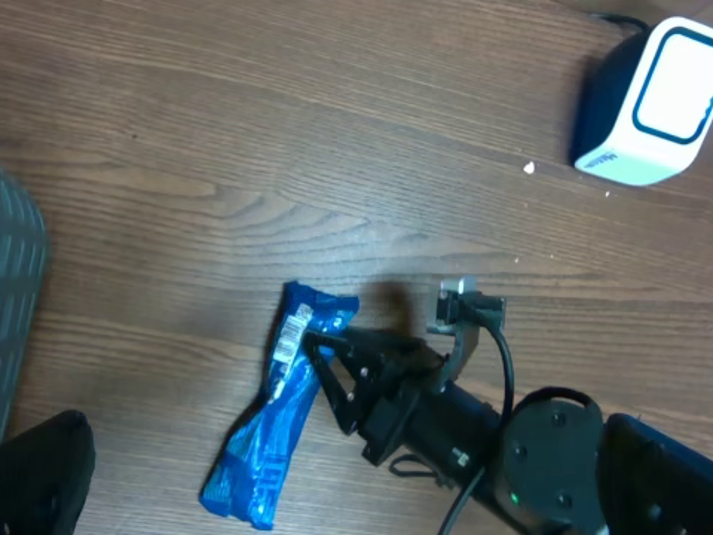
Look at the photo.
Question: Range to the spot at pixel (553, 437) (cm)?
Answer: 24.0 centimetres

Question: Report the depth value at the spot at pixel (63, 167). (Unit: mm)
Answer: 363 millimetres

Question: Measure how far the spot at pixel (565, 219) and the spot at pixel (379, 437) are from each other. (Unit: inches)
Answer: 11.4 inches

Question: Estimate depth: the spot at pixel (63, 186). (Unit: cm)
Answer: 36.2 centimetres

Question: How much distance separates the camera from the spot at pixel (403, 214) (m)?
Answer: 0.430 metres

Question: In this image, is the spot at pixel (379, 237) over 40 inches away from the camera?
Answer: nope

